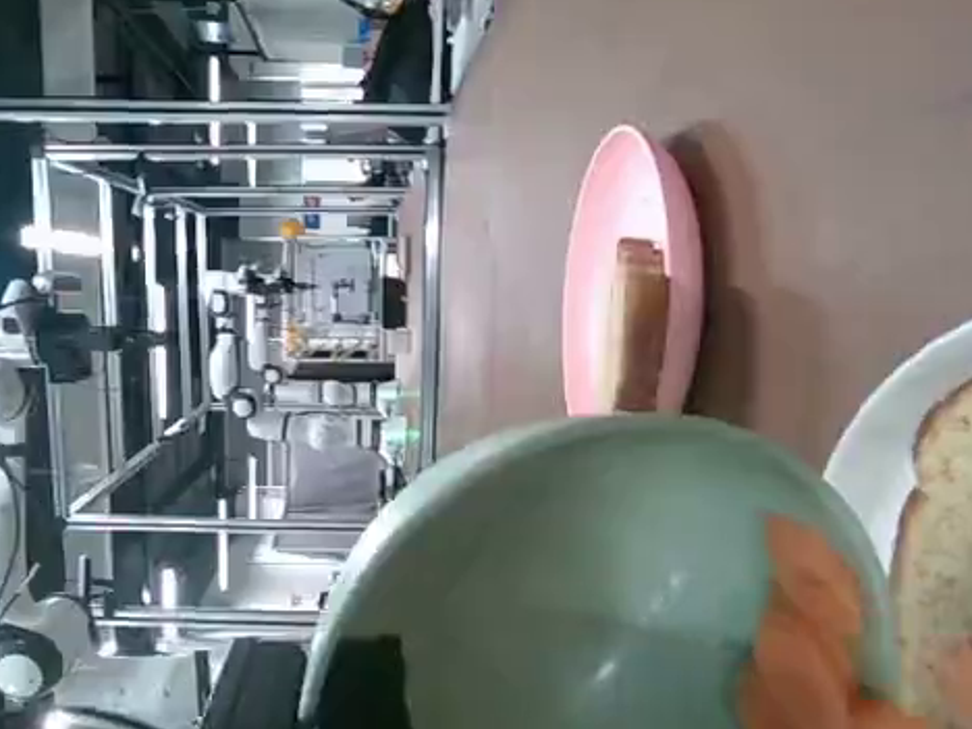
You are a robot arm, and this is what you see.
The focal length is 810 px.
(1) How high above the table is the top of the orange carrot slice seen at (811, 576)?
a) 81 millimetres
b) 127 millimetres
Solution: a)
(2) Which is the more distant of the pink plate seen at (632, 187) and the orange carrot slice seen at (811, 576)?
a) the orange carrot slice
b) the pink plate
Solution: b)
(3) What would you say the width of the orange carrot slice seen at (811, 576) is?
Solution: 13 millimetres
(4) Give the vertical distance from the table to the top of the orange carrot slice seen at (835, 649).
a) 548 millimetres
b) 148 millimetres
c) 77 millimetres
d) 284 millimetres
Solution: c)
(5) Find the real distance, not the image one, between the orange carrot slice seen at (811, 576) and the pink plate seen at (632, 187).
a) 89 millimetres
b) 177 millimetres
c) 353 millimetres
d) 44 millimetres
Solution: c)
